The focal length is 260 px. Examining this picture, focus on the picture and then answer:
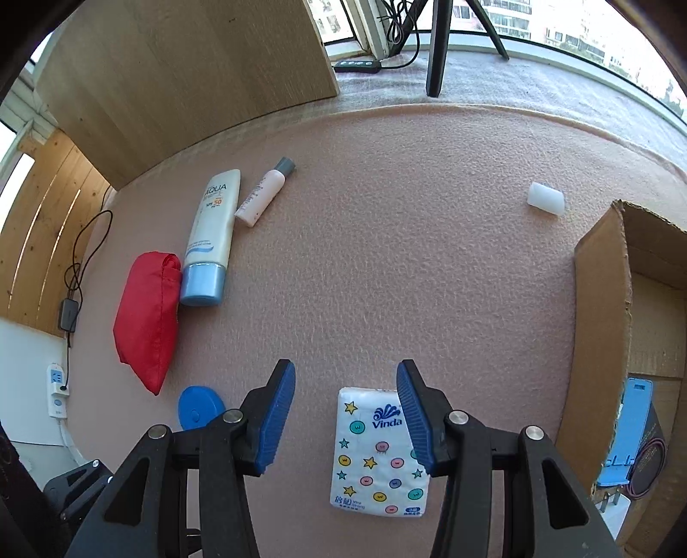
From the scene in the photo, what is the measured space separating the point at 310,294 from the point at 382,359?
6.8 centimetres

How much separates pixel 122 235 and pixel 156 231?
0.139 meters

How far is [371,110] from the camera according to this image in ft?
0.729

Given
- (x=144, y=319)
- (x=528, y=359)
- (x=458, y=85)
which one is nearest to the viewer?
(x=528, y=359)

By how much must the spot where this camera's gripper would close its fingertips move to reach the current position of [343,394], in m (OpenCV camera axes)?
(-0.002, 0.015, 0.007)

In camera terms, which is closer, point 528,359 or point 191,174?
point 528,359

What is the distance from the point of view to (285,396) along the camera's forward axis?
10.2 centimetres

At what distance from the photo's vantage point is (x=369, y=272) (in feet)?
0.589

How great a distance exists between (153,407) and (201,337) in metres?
0.110

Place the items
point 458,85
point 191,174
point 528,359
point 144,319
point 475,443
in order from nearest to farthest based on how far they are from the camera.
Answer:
point 475,443 < point 528,359 < point 144,319 < point 458,85 < point 191,174

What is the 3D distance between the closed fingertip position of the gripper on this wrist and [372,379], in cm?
3.7

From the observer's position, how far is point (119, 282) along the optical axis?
287mm

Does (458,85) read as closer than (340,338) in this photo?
No

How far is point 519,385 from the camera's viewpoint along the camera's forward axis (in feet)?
0.431

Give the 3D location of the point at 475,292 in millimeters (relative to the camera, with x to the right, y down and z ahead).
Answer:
(83, -4, 155)

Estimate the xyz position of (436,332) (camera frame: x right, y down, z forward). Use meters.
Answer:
(0.056, 0.021, 0.156)

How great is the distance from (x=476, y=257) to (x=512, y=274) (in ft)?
0.091

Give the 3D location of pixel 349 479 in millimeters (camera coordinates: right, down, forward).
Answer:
(2, 99, 120)

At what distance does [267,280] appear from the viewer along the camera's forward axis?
0.202 metres

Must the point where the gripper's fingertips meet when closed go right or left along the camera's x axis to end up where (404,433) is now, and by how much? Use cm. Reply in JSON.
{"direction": "right", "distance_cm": 2.9}

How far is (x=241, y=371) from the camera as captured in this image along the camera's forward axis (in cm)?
18.7

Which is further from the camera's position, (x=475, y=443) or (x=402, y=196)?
(x=402, y=196)

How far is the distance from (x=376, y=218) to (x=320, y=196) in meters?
0.055

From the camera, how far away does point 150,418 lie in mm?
205

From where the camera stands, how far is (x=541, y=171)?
0.524ft

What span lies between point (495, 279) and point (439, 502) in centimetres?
15.1

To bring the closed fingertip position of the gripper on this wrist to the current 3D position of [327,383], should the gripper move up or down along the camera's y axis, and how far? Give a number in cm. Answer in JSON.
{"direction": "down", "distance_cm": 2.0}
